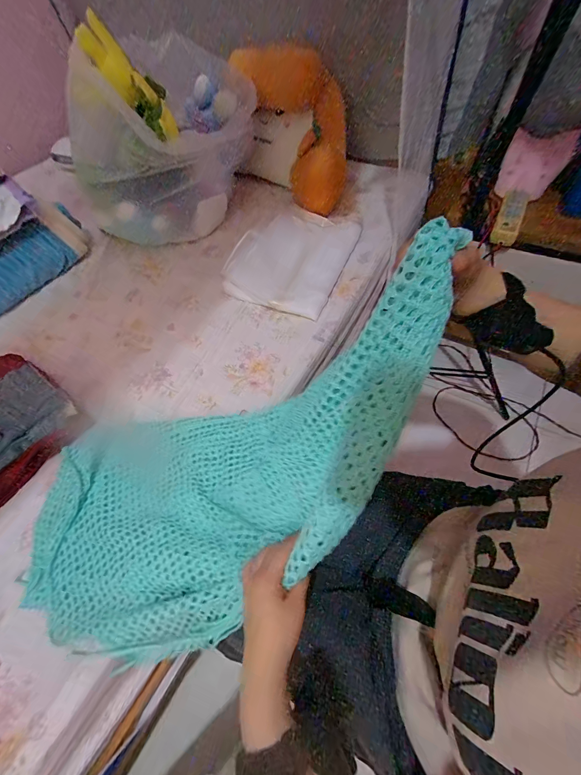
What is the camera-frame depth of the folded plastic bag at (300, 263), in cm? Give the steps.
Opposite edges: (237, 243), (341, 273)
True size across the view ≈ 26.8 cm
Size in the image = √((341 − 237)² + (273 − 243)²) = 108 px
Focal length ≈ 310 px
Depth = focal length × true size / size in the image = 310 × 26.8 / 108 = 76.9 cm
